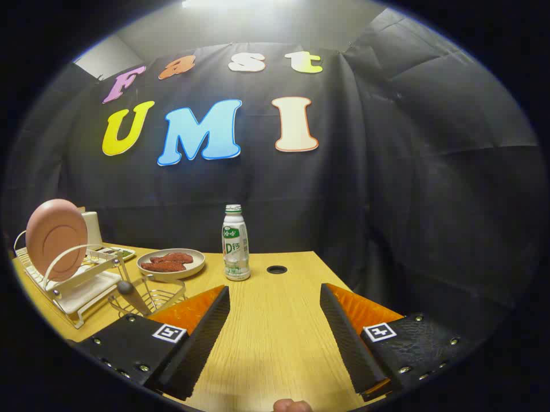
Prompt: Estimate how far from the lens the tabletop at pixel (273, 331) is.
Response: Approx. 20.6 centimetres.

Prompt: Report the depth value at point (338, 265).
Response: Approx. 68.4 centimetres.

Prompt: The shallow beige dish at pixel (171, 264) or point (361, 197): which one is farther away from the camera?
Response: Point (361, 197).

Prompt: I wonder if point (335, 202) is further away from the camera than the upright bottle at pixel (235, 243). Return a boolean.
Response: True

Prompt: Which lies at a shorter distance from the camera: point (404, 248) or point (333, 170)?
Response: Point (404, 248).

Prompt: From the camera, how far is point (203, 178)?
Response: Approx. 64.4 centimetres.

